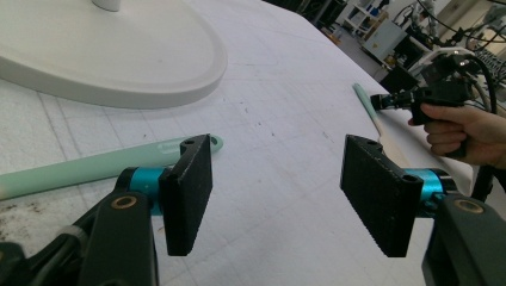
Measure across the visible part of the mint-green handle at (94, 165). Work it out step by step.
Actual span ~ 1.1 cm
Edge pixels: (93, 156), (97, 179)
Span in pixels = sqrt((97 - 93)**2 + (179 - 156)**2) = 23 px
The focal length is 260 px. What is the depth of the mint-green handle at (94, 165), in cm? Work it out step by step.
Depth = focal length * actual span / span in pixels = 260 * 1.1 / 23 = 12.4 cm
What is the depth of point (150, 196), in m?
0.072
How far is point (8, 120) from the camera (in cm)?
11.6
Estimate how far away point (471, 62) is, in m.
0.376
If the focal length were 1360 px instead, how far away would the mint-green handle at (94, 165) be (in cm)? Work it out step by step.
Depth = focal length * actual span / span in pixels = 1360 * 1.1 / 23 = 65.0 cm
